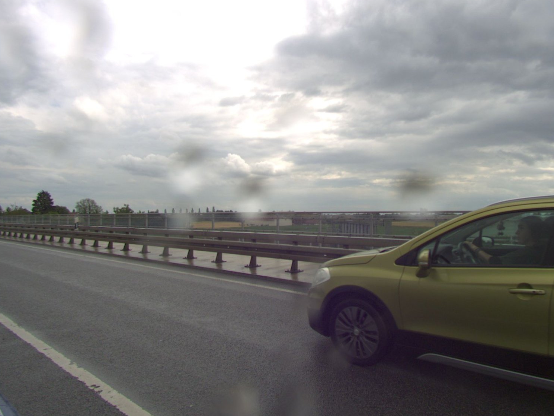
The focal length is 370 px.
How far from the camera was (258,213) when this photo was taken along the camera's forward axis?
44.2ft

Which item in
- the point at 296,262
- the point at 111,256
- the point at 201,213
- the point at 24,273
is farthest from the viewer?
the point at 201,213

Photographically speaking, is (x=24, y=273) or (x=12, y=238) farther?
(x=12, y=238)

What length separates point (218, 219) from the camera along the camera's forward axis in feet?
49.5

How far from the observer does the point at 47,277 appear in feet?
28.6

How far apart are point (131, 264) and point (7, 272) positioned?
2.96 meters

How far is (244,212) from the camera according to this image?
1390cm

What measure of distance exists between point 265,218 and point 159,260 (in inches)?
156

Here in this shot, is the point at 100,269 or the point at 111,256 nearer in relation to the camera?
the point at 100,269

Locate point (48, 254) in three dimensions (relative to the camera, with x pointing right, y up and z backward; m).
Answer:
(-8.38, -1.67, -13.65)

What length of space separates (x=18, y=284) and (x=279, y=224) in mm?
7684

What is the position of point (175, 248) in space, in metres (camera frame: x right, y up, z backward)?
(-2.98, -1.15, -10.86)

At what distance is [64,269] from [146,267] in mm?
2187

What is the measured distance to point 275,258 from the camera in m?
8.30

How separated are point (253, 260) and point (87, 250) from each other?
25.5 ft

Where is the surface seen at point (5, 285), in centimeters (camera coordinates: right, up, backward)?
(-568, -157, -780)

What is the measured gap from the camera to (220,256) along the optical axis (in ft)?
37.1

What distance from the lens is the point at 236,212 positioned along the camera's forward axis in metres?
14.3

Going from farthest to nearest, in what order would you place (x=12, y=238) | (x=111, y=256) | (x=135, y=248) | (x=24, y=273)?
1. (x=12, y=238)
2. (x=135, y=248)
3. (x=111, y=256)
4. (x=24, y=273)

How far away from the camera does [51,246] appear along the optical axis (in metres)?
16.6

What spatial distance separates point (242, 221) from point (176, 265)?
4.54 meters

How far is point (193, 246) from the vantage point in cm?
1028

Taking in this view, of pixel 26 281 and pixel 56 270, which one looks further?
pixel 56 270
